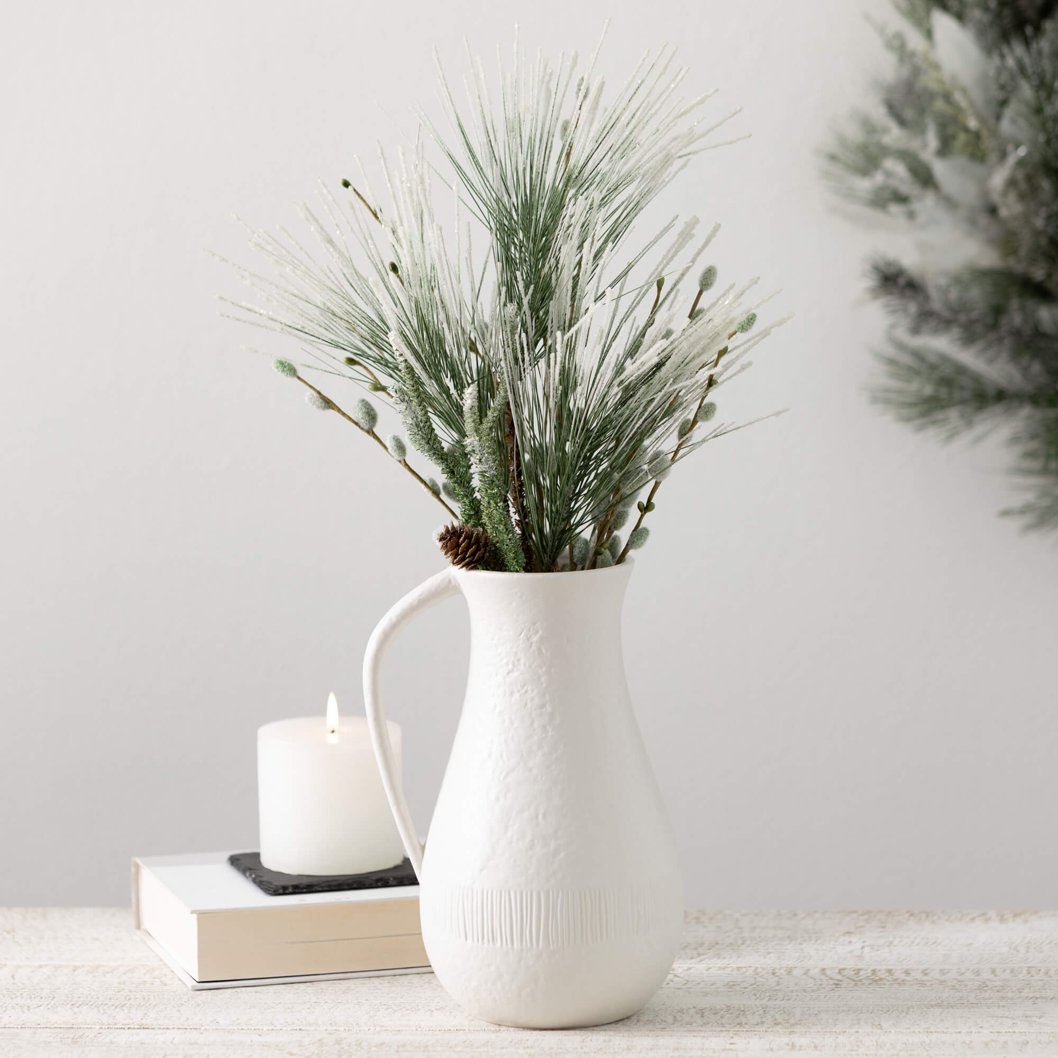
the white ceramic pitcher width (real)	15 cm.
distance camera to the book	129 cm.
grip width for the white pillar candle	10 cm.
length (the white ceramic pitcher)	26 cm.
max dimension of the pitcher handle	17 cm.
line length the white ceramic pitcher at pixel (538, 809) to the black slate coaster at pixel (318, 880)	21 cm.
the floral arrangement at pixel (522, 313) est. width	32 cm.
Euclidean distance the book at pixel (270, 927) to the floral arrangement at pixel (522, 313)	42 cm.
